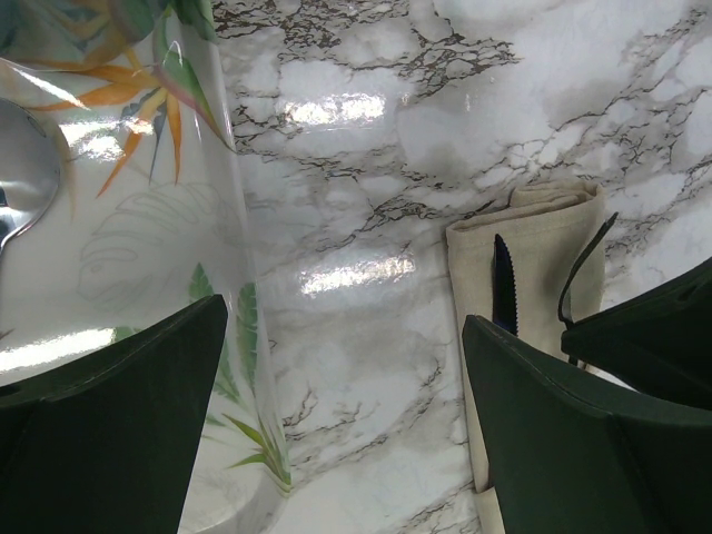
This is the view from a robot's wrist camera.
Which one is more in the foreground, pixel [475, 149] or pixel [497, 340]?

pixel [497, 340]

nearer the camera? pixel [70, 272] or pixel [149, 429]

pixel [149, 429]

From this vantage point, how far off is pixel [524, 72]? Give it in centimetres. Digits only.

22.9

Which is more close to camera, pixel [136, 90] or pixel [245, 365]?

pixel [136, 90]

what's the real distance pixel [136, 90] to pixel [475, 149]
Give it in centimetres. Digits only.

16.1

